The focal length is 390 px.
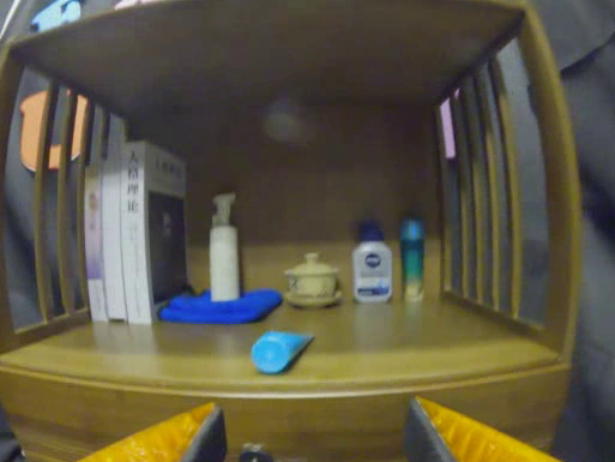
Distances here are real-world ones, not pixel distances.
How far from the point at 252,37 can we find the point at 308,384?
38.4 centimetres

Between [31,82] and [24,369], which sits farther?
[31,82]

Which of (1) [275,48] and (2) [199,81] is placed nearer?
(1) [275,48]

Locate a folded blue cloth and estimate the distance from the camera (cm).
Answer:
(219,307), 47.4 cm

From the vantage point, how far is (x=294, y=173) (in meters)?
0.617

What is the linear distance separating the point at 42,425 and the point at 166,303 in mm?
276

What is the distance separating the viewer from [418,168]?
23.96 inches

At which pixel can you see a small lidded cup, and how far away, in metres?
[312,281], 0.538 metres

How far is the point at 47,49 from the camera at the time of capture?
0.297 meters

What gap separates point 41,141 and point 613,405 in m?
1.058

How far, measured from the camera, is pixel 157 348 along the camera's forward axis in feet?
1.151

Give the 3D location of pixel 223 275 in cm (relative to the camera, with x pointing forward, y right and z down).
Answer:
(57.2, -12.7, 7.6)

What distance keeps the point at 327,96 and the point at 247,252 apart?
1.020ft

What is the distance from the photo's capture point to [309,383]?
264 mm

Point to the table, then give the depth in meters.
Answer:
(379, 346), 0.347 meters

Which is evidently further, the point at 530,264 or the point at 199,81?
the point at 530,264

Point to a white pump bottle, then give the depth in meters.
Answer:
(224,250), 0.576 meters

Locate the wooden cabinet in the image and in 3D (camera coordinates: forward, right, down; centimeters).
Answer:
(283, 418), at (25.0, -1.8, 15.6)

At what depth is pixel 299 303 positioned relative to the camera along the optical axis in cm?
54.3

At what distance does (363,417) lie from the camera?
0.248 meters

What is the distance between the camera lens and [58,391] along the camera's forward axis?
0.256 metres

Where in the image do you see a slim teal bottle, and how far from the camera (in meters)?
(411, 259), 0.589 meters

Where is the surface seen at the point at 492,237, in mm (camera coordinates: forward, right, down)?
(410, 212, 5)
